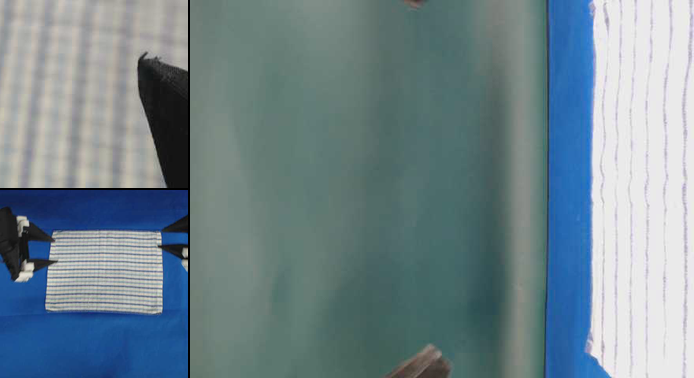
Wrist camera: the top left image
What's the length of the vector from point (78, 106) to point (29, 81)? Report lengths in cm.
3.4 centimeters
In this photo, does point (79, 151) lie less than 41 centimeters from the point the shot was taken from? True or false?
true
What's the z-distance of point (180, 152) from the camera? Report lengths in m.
0.140 meters
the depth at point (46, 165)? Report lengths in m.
0.311 meters
